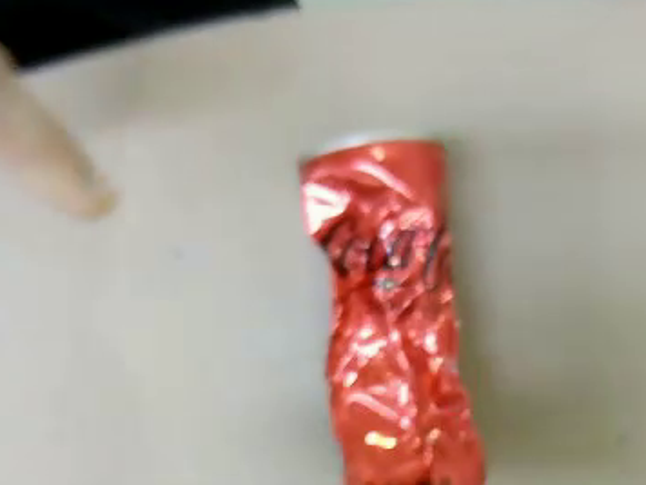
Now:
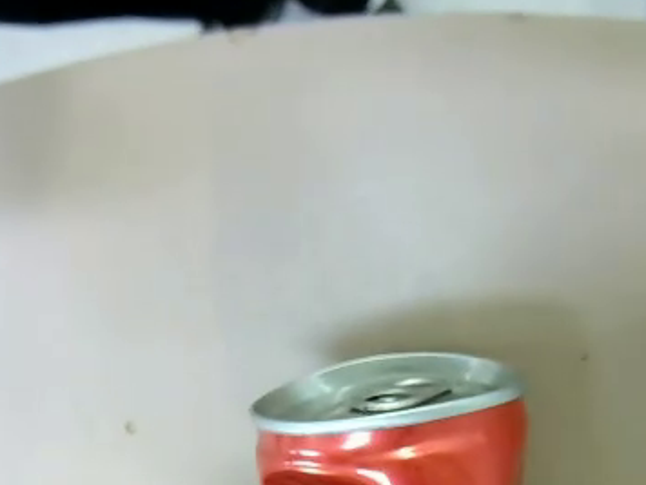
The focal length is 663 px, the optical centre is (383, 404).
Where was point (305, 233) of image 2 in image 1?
[293, 121]
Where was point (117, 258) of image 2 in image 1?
[179, 148]
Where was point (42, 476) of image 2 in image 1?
[110, 307]
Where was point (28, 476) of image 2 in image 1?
[99, 310]
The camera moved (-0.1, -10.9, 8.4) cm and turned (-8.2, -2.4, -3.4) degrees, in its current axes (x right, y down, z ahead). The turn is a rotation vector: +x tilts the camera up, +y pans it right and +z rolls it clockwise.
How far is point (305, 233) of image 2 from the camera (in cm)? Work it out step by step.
Same point in image 1: (293, 121)
Lens distortion: too large to triangulate
Depth ~ 14.2 cm
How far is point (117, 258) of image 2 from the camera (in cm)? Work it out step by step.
Same point in image 1: (179, 148)
Lens distortion: too large to triangulate
Depth ~ 15.2 cm
